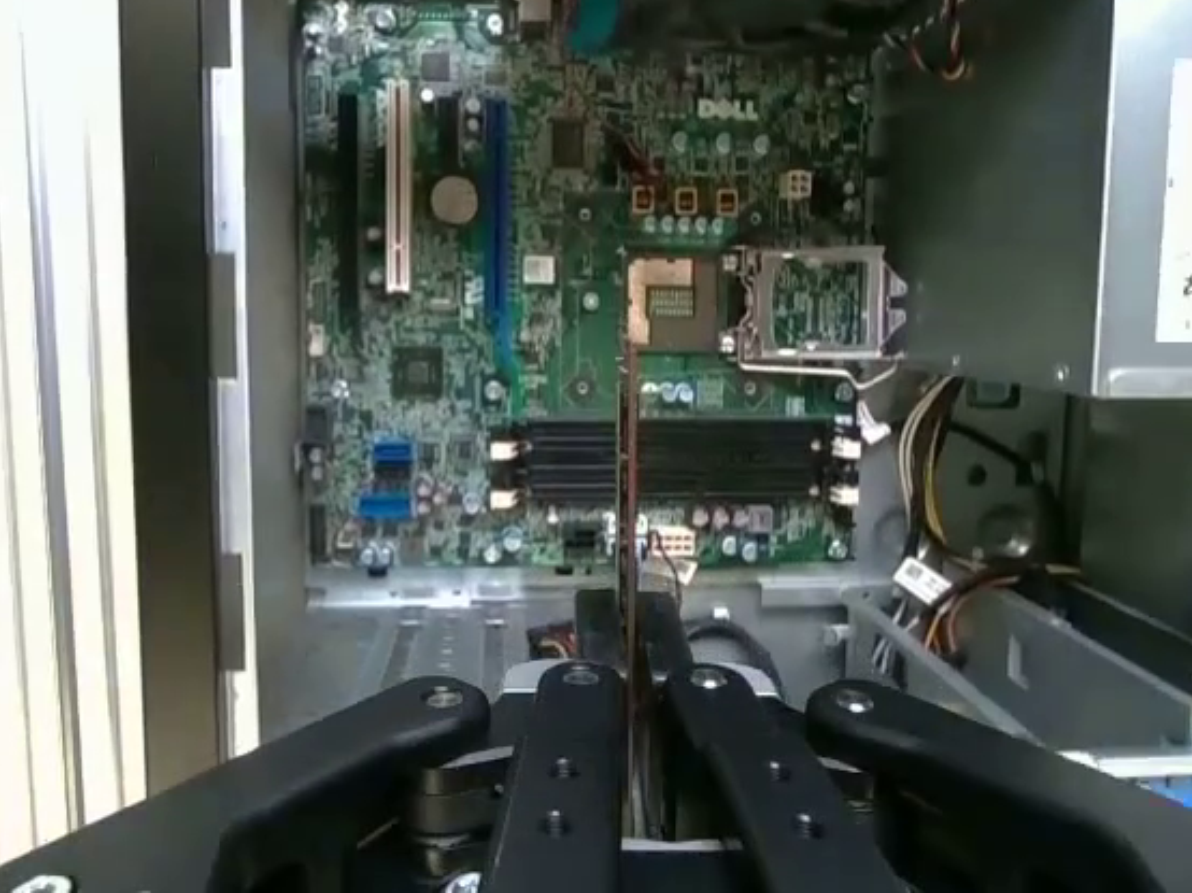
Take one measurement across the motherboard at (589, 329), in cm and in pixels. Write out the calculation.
True size ~ 22.4 cm
Edges: (588, 570), (592, 56)
Apparent size = sqrt((592 - 588)**2 + (570 - 56)**2) = 514 px
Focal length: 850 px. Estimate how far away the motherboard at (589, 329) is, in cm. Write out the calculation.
Depth = focal length * true size / apparent size = 850 * 22.4 / 514 = 37.0 cm
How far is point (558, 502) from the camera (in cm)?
37.4
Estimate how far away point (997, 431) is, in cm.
39.9
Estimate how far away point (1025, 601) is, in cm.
33.8
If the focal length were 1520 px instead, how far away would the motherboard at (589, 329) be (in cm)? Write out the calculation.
Depth = focal length * true size / apparent size = 1520 * 22.4 / 514 = 66.2 cm
